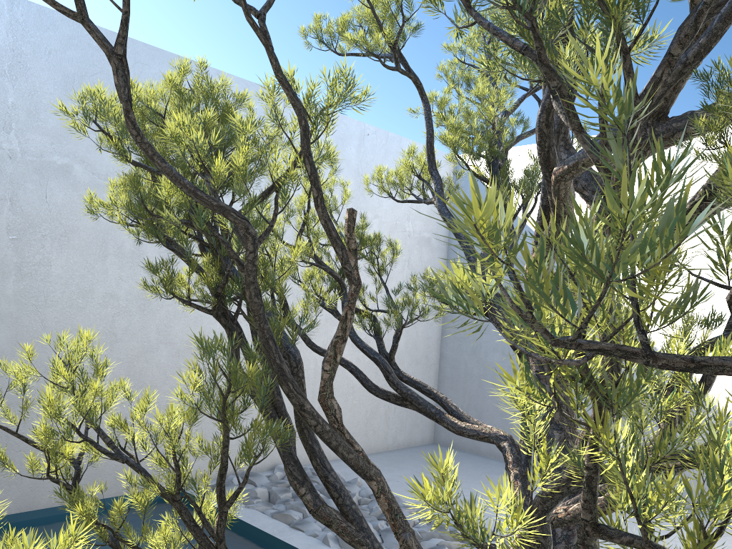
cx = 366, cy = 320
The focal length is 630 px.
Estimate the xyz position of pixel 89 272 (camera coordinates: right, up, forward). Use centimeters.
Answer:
(-160, 28, 366)

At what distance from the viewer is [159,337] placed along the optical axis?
3.99 metres

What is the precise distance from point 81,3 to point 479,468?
15.9ft

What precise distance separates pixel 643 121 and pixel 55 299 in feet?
11.6

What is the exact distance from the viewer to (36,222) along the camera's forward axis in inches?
136

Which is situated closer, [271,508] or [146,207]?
[146,207]

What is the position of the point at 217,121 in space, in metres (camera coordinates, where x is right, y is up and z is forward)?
(-0.34, 0.46, 1.46)

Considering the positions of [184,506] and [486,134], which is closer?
[184,506]

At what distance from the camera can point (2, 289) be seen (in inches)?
132

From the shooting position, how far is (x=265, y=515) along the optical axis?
3.72 meters

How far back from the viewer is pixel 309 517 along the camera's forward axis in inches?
145

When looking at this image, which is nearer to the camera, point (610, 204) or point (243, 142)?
point (610, 204)

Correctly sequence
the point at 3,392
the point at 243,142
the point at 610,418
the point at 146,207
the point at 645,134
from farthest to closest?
the point at 3,392
the point at 645,134
the point at 146,207
the point at 243,142
the point at 610,418

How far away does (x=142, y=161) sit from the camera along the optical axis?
1427 mm

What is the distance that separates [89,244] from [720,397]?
4205mm

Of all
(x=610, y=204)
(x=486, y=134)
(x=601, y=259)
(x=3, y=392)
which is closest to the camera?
(x=610, y=204)

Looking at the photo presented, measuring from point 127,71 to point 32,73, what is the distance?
3.09 metres

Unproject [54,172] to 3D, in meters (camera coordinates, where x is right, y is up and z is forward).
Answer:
(-1.72, 0.82, 3.49)

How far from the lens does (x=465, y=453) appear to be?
572cm

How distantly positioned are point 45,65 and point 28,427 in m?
1.97

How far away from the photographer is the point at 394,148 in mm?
5415

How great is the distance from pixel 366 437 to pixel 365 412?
220 mm

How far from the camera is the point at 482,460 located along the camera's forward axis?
552cm
